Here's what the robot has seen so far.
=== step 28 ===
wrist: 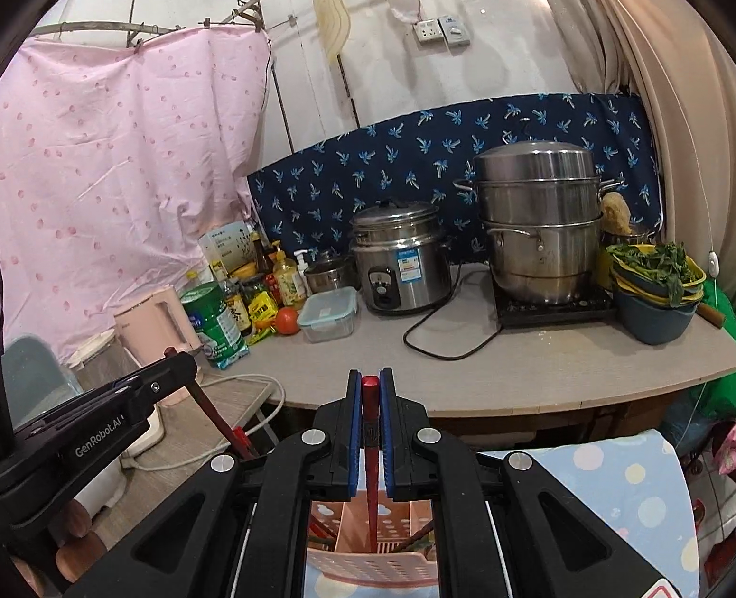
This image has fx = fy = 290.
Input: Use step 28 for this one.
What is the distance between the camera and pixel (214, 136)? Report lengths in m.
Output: 0.800 m
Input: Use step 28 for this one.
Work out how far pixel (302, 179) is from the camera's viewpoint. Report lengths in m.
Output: 0.980 m
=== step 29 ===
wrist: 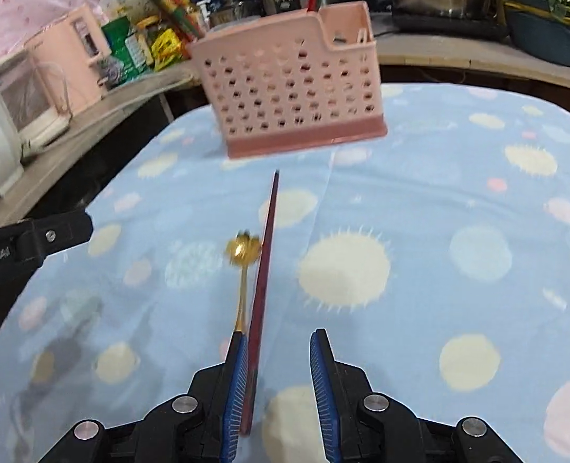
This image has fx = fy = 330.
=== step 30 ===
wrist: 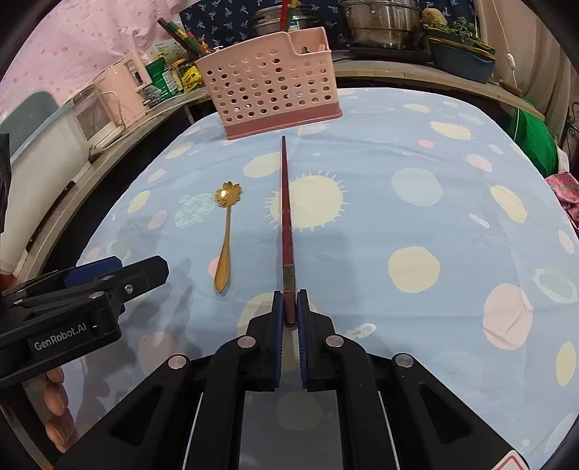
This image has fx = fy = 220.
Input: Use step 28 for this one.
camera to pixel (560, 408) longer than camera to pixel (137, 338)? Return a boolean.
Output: False
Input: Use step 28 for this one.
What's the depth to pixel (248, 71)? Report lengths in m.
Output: 0.824 m
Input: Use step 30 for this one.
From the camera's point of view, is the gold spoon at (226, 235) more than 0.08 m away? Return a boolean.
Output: True
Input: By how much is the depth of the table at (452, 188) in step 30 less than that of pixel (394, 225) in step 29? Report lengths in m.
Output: 0.078 m
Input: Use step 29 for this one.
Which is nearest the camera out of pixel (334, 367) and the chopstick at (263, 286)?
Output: Pixel (334, 367)
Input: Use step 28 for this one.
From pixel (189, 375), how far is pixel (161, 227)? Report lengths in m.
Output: 0.809 m
